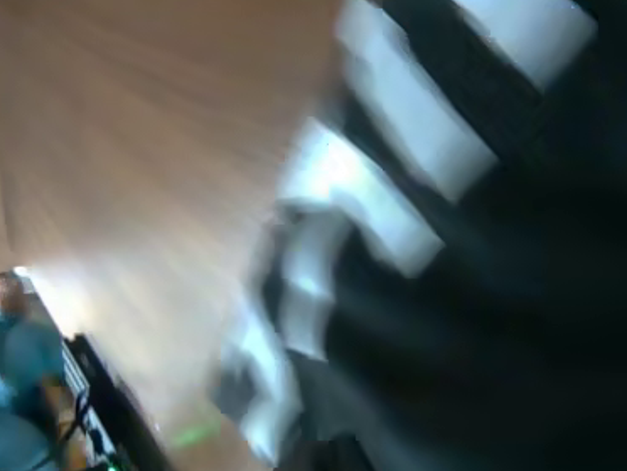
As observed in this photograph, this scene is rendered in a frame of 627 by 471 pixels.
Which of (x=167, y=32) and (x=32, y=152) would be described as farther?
(x=32, y=152)

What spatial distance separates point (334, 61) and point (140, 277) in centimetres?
27.5

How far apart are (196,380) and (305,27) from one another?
0.25 metres

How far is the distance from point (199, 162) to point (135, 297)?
18.2cm

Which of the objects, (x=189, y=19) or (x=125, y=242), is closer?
(x=189, y=19)

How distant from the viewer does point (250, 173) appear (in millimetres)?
264

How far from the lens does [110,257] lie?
0.47 metres

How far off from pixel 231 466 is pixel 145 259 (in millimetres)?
158

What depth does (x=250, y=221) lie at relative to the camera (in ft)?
0.90

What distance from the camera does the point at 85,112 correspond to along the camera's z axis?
1.464ft

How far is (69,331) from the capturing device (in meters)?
0.67

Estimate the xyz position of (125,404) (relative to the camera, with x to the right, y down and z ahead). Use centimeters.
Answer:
(-18.4, 16.6, 53.2)

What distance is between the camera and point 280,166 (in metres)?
0.24

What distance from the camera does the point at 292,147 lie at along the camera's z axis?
232mm

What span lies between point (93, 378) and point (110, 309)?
10.3 centimetres

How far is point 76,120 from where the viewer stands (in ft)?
1.54

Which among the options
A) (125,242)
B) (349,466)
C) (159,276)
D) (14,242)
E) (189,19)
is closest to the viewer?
(349,466)

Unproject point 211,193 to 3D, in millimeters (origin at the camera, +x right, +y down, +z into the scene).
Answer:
(-55, -23, 300)

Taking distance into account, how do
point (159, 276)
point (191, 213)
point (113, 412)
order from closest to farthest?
1. point (191, 213)
2. point (159, 276)
3. point (113, 412)

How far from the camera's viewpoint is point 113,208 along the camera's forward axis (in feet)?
1.44

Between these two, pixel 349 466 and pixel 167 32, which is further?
pixel 167 32

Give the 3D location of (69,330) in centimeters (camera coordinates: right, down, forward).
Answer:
(-29.9, 11.7, 67.2)

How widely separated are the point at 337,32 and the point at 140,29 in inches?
7.06
